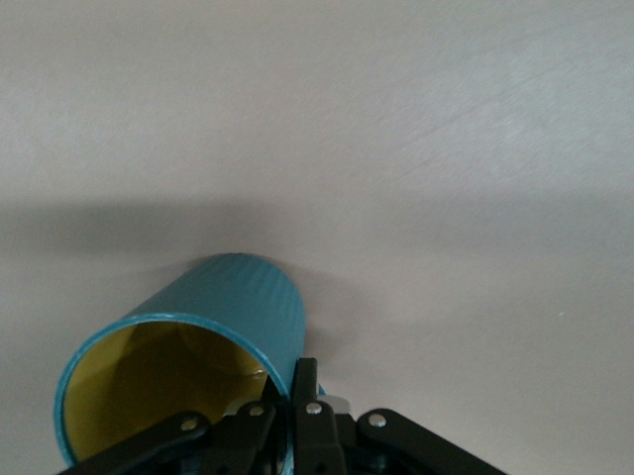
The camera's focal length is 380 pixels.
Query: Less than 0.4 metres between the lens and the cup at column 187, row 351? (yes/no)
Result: yes
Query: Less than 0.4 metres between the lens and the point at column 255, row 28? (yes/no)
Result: yes
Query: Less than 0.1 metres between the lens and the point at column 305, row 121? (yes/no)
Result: no
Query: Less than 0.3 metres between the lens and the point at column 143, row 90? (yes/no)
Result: yes
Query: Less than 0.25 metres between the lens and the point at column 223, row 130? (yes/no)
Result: yes
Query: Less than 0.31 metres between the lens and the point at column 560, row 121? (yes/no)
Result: yes
